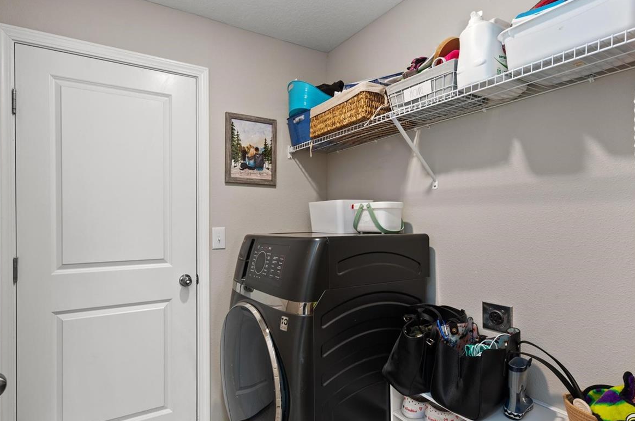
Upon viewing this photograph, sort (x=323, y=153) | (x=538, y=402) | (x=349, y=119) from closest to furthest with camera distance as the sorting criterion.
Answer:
(x=538, y=402) < (x=349, y=119) < (x=323, y=153)

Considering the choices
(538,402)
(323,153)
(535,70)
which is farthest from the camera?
(323,153)

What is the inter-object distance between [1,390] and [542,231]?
1.65 meters

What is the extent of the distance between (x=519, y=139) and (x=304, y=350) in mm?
1172

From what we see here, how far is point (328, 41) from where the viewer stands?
2476mm

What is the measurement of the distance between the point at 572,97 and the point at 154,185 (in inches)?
72.7

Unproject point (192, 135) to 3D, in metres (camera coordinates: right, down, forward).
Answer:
(-0.72, -0.43, 2.03)

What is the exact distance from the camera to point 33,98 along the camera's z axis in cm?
159

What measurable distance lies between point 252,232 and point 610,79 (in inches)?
67.9

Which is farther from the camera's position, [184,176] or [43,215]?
[184,176]

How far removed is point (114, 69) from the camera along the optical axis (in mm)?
1804

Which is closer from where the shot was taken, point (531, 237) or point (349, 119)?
point (531, 237)

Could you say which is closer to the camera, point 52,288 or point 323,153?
point 52,288

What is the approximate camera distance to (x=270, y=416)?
54.9 inches

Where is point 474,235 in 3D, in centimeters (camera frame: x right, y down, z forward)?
(67, 11, 170)

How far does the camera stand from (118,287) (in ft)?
5.84

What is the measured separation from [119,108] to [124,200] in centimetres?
48

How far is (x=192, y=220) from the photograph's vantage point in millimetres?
2023

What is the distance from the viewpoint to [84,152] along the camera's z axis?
171 cm

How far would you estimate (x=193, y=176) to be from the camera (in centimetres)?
202

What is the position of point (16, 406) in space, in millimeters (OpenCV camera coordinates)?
(-1382, 902, 1516)

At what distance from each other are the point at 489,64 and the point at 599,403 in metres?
1.09

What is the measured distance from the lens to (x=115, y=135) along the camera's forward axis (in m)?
1.80
